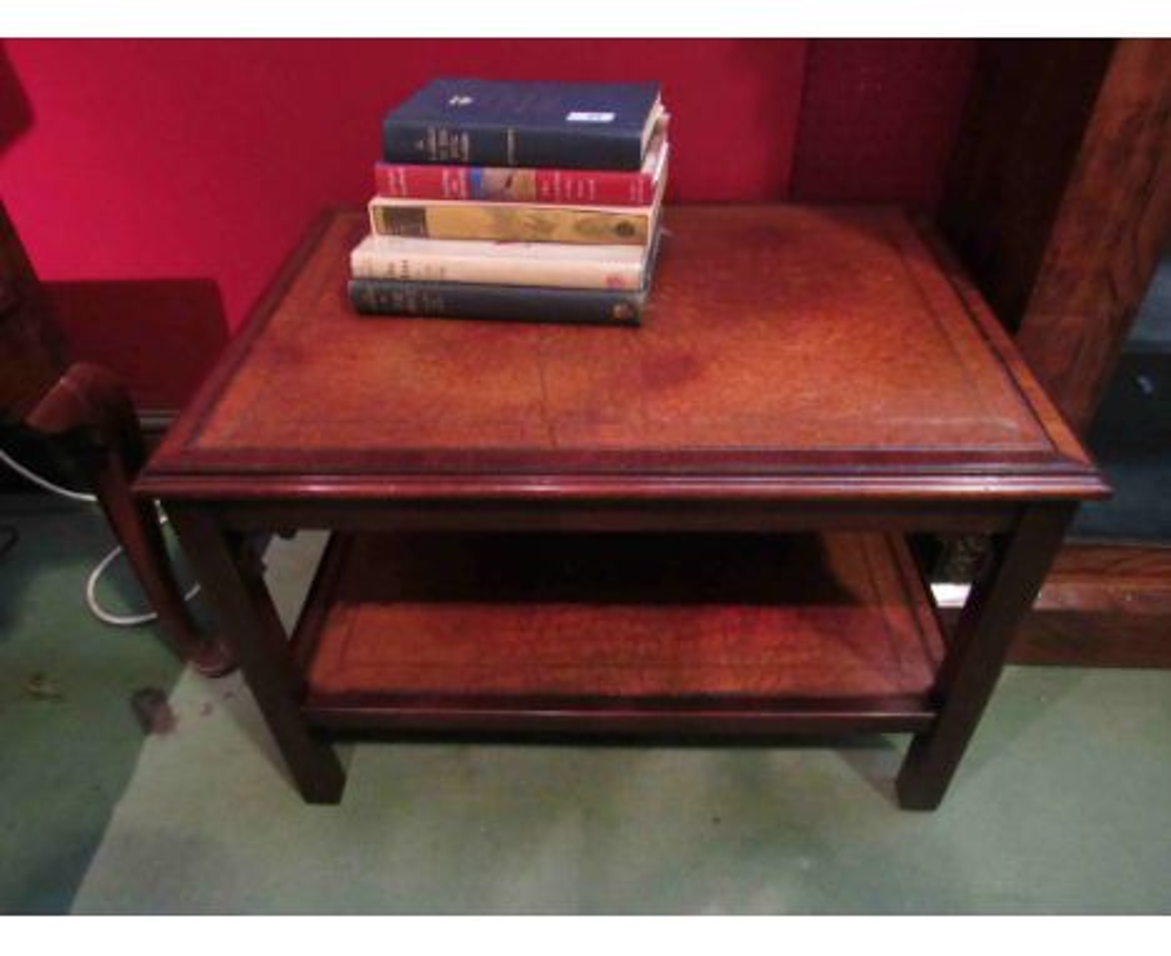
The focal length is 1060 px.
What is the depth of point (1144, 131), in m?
0.762
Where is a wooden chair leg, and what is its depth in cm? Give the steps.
Pixel: (128, 519)
Opposite edges: (68, 371), (208, 674)
Apparent size = √((208 - 68)² + (674 - 371)²) = 334 px
Real size ≈ 29.3 cm
Distance = focal length · real size / apparent size = 1060 · 29.3 / 334 = 93.0 cm
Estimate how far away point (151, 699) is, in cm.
109.1
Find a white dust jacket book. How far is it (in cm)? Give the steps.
Pixel: (499, 264)
Opposite edges: (351, 256), (644, 269)
Apparent size = √((644 - 351)² + (269 - 256)²) = 293 px
Real size ≈ 22.6 cm
Distance = focal length · real size / apparent size = 1060 · 22.6 / 293 = 81.8 cm
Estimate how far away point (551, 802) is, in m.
0.996
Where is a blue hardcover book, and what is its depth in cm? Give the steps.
Pixel: (524, 123)
Opposite edges: (384, 126), (656, 118)
Apparent size = √((656 - 384)² + (126 - 118)²) = 272 px
Real size ≈ 20.5 cm
Distance = focal length · real size / apparent size = 1060 · 20.5 / 272 = 79.9 cm
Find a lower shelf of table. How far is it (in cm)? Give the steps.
Pixel: (621, 634)
Opposite edges: (296, 634), (942, 644)
Apparent size = √((942 - 296)² + (644 - 634)²) = 646 px
Real size ≈ 57.1 cm
Distance = focal length · real size / apparent size = 1060 · 57.1 / 646 = 93.7 cm
